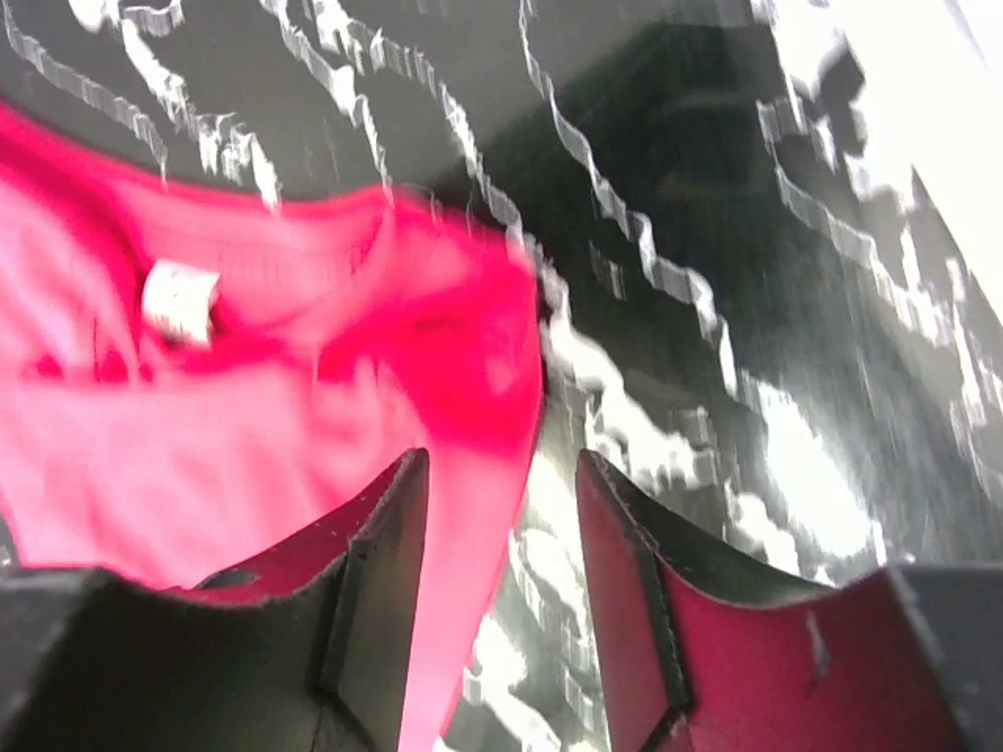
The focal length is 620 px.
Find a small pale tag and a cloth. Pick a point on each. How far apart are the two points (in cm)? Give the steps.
Small pale tag: at (179, 293), depth: about 21.2 cm
Cloth: at (373, 320), depth: about 19.5 cm
Offset across the image: about 7.3 cm
Depth offset = 21.2 - 19.5 = 1.7 cm
Total distance = sqrt(offset across the image^2 + depth offset^2) = sqrt(7.3^2 + 1.7^2) = 7.5 cm
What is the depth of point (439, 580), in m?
0.225
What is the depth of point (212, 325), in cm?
21.4
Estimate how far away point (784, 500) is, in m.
0.186
